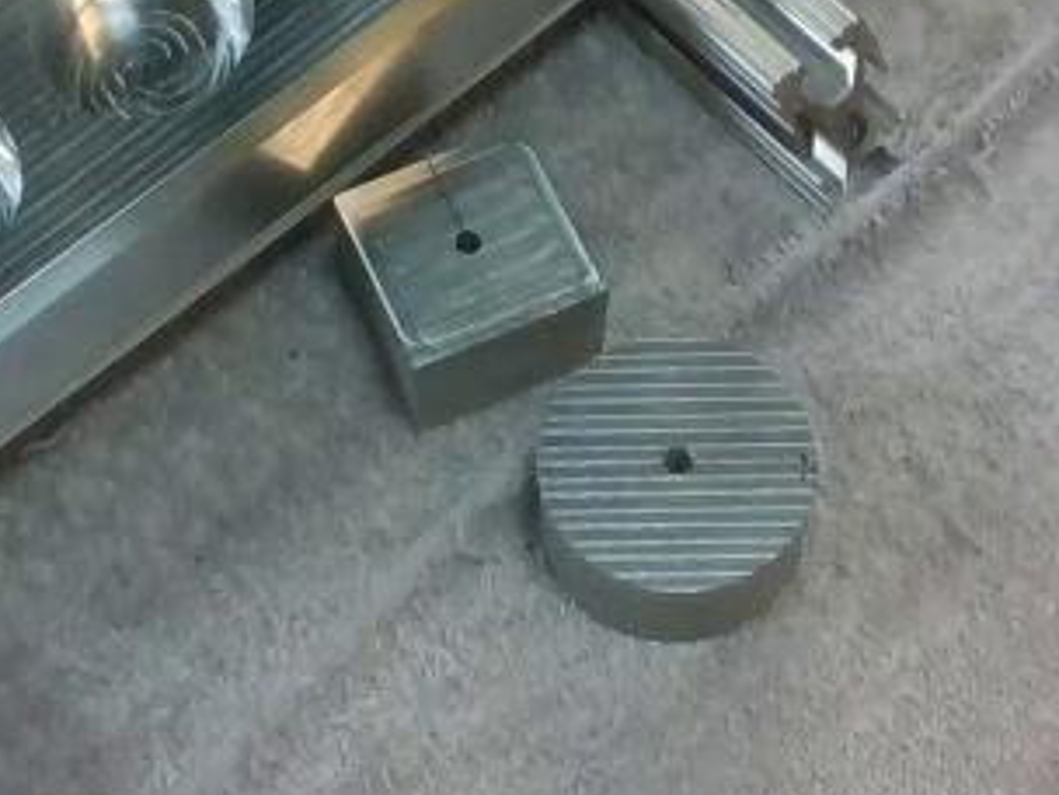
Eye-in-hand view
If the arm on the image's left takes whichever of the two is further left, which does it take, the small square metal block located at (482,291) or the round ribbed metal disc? the small square metal block
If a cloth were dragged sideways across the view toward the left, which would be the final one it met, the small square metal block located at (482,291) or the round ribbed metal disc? the small square metal block
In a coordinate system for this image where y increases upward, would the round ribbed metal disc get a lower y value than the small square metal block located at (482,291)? yes
